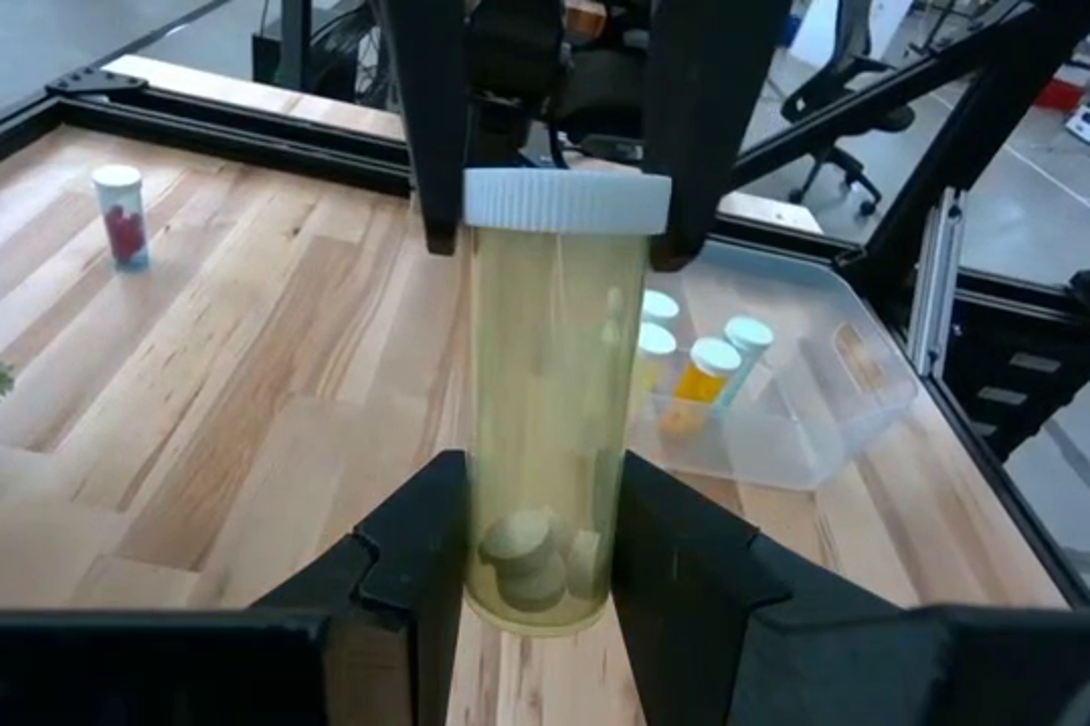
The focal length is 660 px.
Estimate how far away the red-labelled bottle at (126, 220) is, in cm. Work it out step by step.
Real size ~ 6.6 cm
Opposite edges: (113, 165), (138, 267)
Apparent size = sqrt((138 - 113)**2 + (267 - 165)**2) = 105 px
Depth = focal length * real size / apparent size = 660 * 6.6 / 105 = 41.5 cm
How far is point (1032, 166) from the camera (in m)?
3.993
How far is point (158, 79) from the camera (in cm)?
63.1
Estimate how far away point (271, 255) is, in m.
0.466
